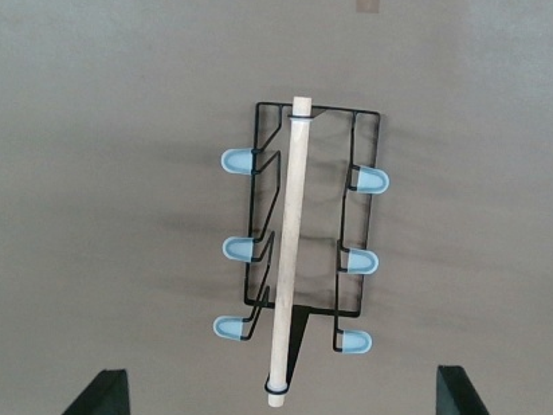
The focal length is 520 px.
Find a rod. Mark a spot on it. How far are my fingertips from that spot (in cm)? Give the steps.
Where the fingertips would meet: at (285, 377), depth ≈ 16.4 cm
Rod: at (301, 120), depth ≈ 37.9 cm
Ahead = object depth - fingertip depth = 37.9 - 16.4 = 21.5 cm
Right of the fingertips ≈ -0.2 cm
Down from the fingertips ≈ -10.6 cm
Total distance = √(ahead² + right² + down²) = √(21.5² + (-0.2)² + (-10.6)²) = 24.0 cm
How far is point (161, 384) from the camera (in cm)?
62.5
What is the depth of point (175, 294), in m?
0.602
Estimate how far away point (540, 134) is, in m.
0.533
